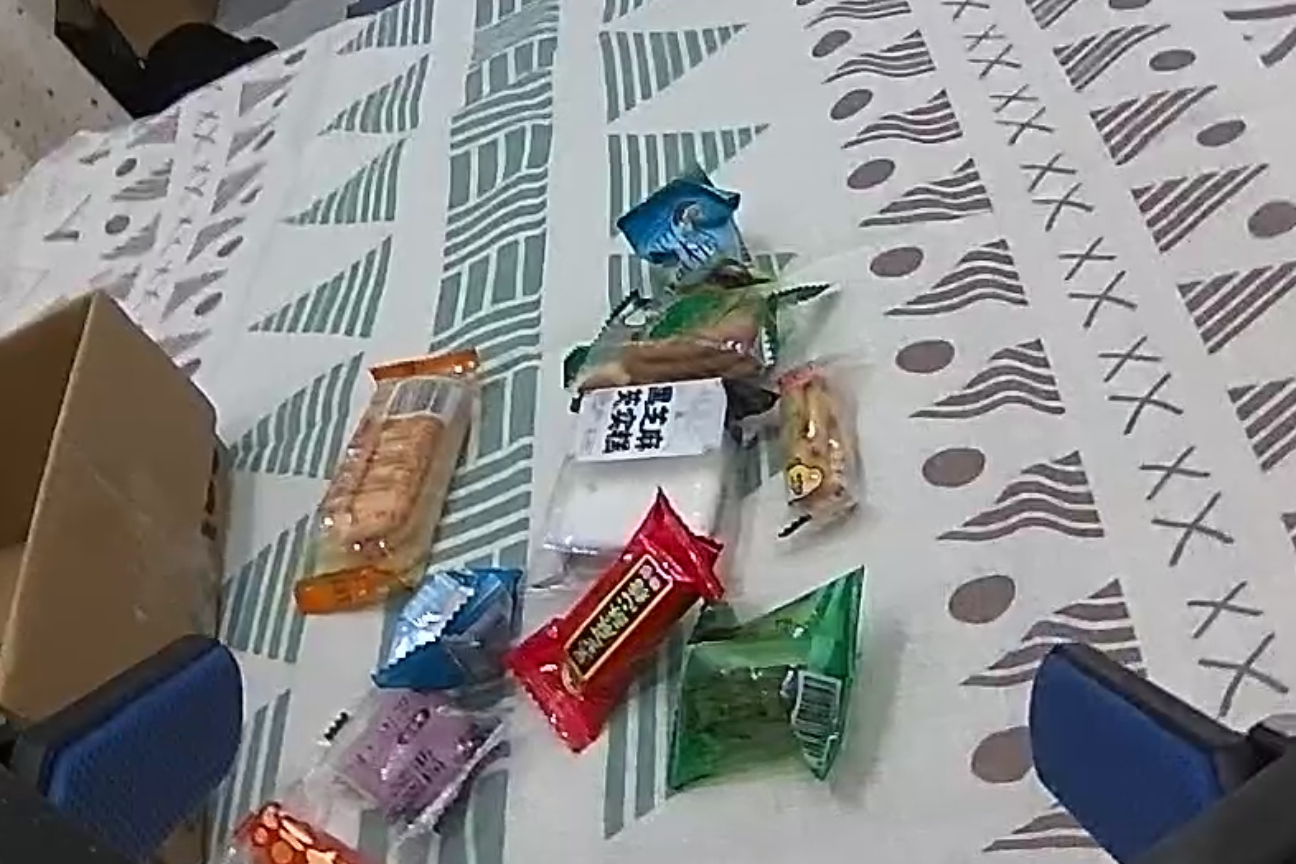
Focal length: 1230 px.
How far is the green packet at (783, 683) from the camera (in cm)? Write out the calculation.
Real size ≈ 4.4 cm
Edges: (675, 677), (854, 687)
Size in the image = √((854 − 675)² + (687 − 677)²) = 179 px
Distance from the camera = focal length × real size / size in the image = 1230 × 4.4 / 179 = 30.2 cm
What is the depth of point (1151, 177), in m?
0.382
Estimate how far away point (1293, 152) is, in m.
0.357
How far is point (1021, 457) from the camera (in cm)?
33.3
